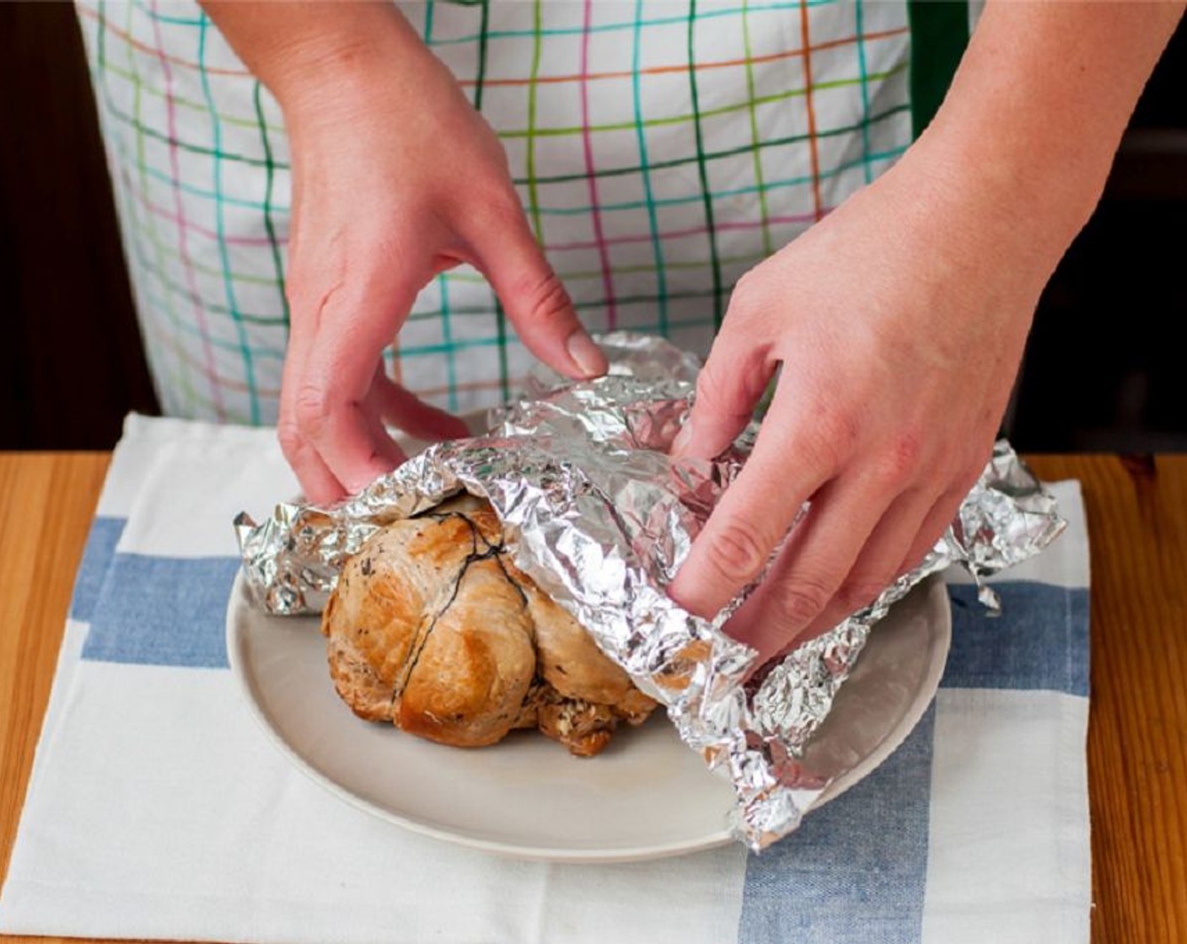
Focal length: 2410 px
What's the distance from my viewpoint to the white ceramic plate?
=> 0.835 m
